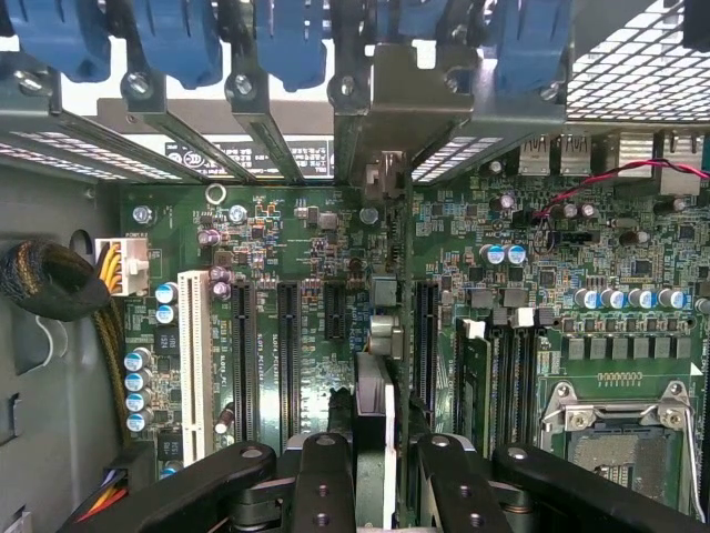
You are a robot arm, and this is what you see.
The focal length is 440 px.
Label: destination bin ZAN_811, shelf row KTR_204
### How far is the blue retention clips at (287, 40) from me, looking through this camera, in inches? Round it.
3

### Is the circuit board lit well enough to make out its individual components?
Yes, the board is lit clearly enough to see its individual slots and components.

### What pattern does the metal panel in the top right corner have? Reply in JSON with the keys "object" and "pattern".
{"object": "metal panel", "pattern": "mesh of small openings"}

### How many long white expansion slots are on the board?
There is one long white expansion slot.

### depth of the green motherboard at (279, 239)
Measure in inches. Round it.
8

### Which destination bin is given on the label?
Bin ZAN_811

